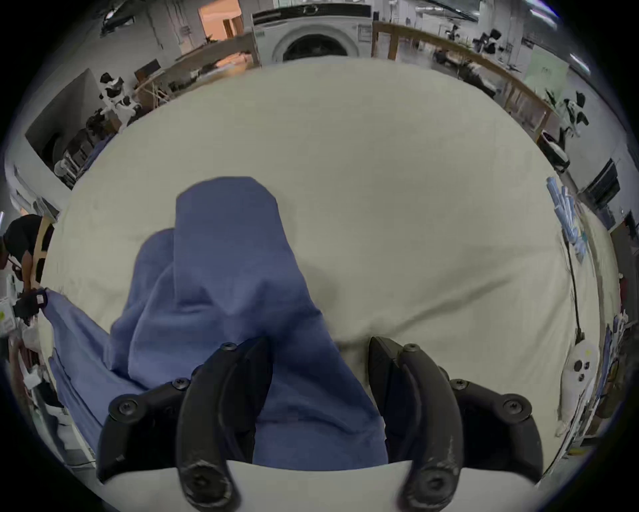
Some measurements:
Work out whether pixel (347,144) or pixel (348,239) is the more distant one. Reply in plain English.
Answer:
Pixel (347,144) is farther.
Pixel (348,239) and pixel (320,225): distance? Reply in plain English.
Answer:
Straight line: 2.1 centimeters.
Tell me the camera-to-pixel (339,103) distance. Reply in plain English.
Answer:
Depth: 18.9 centimeters.
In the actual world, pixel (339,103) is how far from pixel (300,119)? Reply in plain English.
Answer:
Looks like 6.4 centimeters.
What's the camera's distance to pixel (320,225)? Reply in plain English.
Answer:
12.8 centimeters, roughly.
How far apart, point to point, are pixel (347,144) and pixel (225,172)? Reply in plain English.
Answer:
Best guess: 11.8 centimeters.
